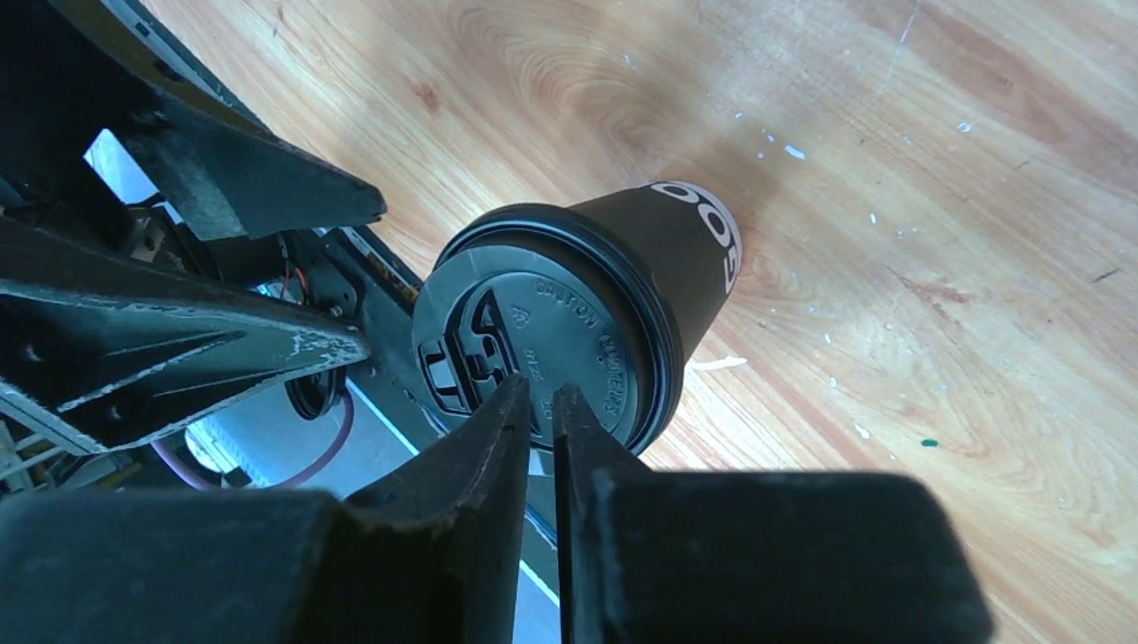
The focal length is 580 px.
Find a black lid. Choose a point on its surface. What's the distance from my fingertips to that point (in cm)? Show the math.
Where the fingertips would meet: pixel (540, 388), depth: about 14.9 cm
Black lid: pixel (524, 309), depth: about 16.6 cm
Forward = object depth - fingertip depth = 16.6 - 14.9 = 1.7 cm
Right of the fingertips: about -0.5 cm
Down from the fingertips: about -2.1 cm
Distance = sqrt(forward^2 + right^2 + down^2) = sqrt(1.7^2 + (-0.5)^2 + (-2.1)^2) = 2.7 cm
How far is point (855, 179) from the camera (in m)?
0.21
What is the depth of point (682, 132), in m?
0.24
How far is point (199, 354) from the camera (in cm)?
16.7
